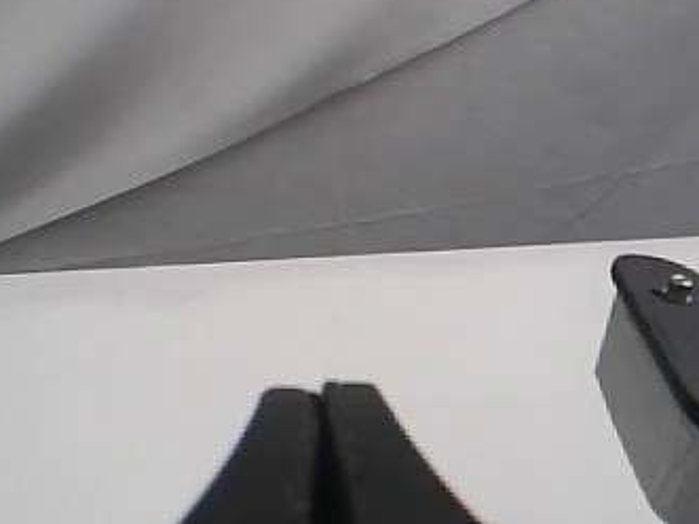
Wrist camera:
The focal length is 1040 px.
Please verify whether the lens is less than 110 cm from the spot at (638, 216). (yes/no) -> Yes.
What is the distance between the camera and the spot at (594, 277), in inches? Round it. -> 18 in.
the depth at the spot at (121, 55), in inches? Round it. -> 28 in.
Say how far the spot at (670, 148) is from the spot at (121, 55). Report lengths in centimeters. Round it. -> 39 cm.
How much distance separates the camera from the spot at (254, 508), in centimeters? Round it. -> 9 cm.
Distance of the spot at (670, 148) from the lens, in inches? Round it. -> 29 in.
